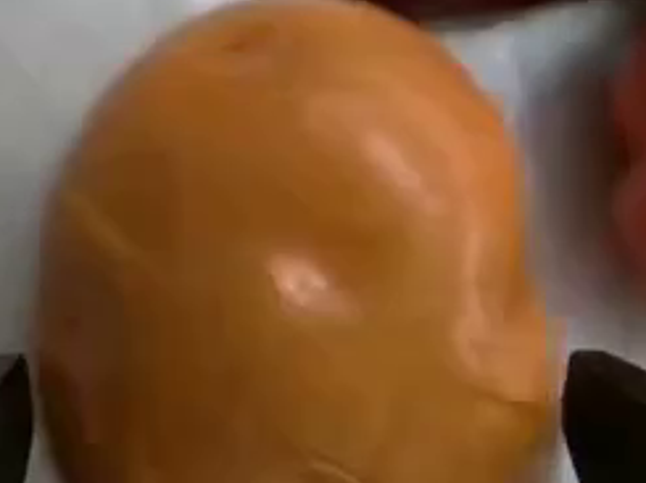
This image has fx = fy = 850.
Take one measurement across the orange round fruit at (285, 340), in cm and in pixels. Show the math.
Real size ≈ 6.3 cm
Edges: (35, 340), (555, 340)
Size in pixels = 555 - 35 = 520 px
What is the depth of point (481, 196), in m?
0.095
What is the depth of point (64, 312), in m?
0.102
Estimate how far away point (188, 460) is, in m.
0.093
